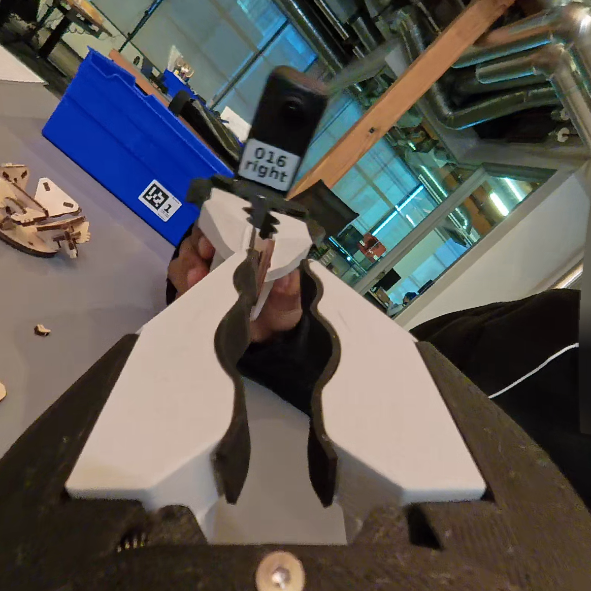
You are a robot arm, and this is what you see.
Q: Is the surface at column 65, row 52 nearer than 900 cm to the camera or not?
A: Yes.
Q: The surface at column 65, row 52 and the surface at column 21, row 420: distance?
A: Roughly 596.7 cm.
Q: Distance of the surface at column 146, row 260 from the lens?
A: It's about 39.5 cm away.
